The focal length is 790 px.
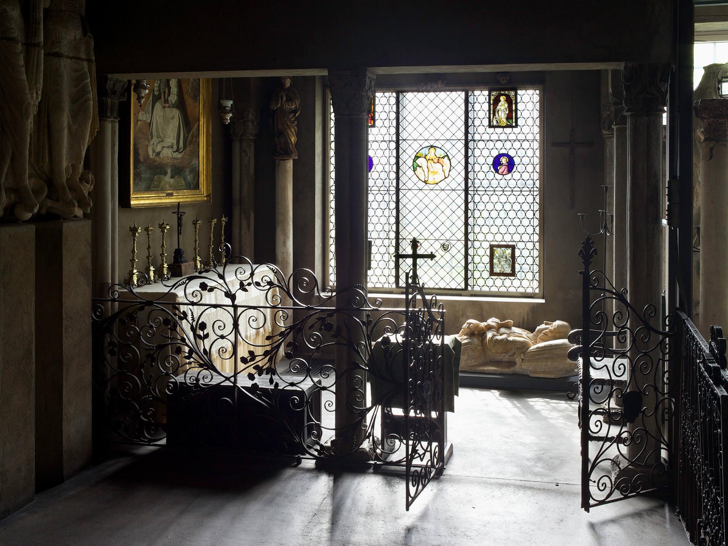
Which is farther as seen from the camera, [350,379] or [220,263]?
[220,263]

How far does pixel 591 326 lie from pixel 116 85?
6.18 metres

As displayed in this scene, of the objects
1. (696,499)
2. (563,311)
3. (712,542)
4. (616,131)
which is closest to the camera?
(712,542)

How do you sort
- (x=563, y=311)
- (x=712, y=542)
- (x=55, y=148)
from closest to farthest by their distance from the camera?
(x=712, y=542) → (x=55, y=148) → (x=563, y=311)

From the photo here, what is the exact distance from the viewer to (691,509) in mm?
4677

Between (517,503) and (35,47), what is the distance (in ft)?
14.4

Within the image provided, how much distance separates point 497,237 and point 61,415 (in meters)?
6.72

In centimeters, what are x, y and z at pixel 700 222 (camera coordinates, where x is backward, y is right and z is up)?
(-824, 352, 53)

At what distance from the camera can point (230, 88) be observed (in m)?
10.4

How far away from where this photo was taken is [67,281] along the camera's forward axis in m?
5.51

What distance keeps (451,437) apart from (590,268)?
4.38 m

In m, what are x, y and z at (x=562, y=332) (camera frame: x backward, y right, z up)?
(-9.53, 2.41, -0.72)

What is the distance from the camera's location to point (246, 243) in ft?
34.9

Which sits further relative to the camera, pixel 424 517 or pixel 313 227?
pixel 313 227

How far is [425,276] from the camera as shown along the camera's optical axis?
1109 centimetres

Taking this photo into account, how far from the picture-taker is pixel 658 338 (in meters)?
5.49

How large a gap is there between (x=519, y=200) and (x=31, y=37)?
7.05 m

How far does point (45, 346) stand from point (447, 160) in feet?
21.9

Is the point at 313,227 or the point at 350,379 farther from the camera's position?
the point at 313,227

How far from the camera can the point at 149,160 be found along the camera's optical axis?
8310mm

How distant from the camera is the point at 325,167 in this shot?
11.2 metres

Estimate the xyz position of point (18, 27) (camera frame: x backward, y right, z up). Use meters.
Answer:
(-4.95, -2.18, 1.55)

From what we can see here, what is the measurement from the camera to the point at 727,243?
7798mm
